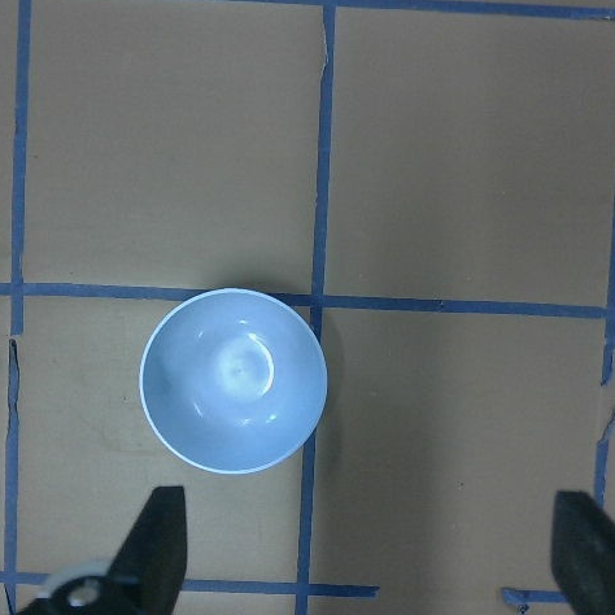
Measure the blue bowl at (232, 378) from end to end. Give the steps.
Actual size ~ 13.7 cm
Edges: (140, 380), (326, 380)
Apparent size = 326 - 140 = 186 px
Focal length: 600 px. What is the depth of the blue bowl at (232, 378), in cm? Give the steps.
Distance from the camera = focal length * actual size / apparent size = 600 * 13.7 / 186 = 44.2 cm
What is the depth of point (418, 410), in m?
0.496
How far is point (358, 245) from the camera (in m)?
0.489
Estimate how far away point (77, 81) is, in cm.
48.1
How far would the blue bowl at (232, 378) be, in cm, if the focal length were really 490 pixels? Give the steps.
Distance from the camera = focal length * actual size / apparent size = 490 * 13.7 / 186 = 36.1 cm
